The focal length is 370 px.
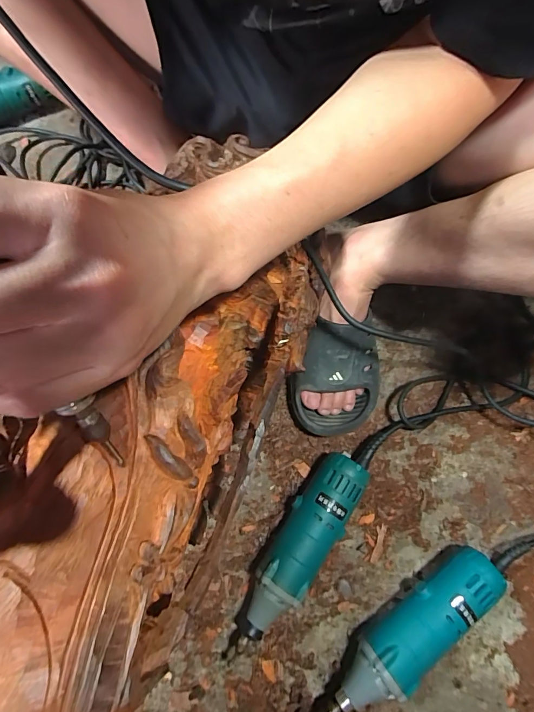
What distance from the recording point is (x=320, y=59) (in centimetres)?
33.9

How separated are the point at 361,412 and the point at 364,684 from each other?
0.831 ft

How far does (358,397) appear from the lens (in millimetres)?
439

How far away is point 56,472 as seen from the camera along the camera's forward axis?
0.19 meters

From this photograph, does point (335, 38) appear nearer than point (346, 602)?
Yes

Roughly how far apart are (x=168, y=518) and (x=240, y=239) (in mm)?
148

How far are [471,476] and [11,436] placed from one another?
44.6cm

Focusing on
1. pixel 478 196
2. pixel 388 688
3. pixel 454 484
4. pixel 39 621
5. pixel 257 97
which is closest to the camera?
pixel 39 621

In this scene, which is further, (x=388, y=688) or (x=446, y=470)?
(x=446, y=470)

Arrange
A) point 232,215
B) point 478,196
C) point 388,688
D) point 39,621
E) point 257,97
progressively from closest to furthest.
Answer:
point 39,621 → point 232,215 → point 478,196 → point 388,688 → point 257,97

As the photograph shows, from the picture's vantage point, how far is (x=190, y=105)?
412mm

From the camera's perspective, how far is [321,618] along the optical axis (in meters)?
0.38

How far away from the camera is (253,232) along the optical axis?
0.20 meters

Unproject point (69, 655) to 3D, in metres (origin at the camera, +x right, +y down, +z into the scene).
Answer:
(-0.078, 0.119, 0.145)

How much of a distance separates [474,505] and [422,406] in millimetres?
122

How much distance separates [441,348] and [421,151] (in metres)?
0.31

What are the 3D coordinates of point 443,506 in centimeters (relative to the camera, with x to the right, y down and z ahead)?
(20.0, 17.1, 41.4)

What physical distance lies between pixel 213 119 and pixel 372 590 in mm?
536

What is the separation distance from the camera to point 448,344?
1.584 feet

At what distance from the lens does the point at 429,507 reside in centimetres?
41.3

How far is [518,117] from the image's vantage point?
9.77 inches

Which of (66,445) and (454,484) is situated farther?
(454,484)

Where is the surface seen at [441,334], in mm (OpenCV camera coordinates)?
(231, -27, 489)
